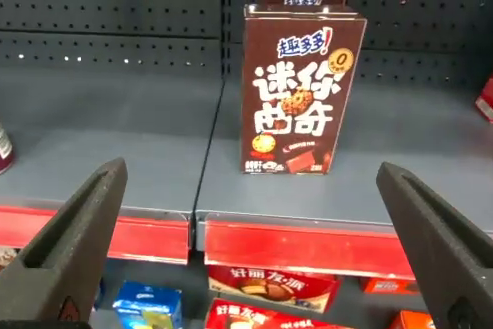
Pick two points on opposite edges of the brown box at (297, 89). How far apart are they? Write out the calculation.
Real span ≈ 8.6 cm
Endpoints: (243, 87), (348, 91)
Apparent span = √((348 − 243)² + (91 − 87)²) = 105 px
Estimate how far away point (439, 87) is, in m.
0.47
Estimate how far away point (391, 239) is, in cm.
27.1
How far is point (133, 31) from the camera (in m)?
0.46
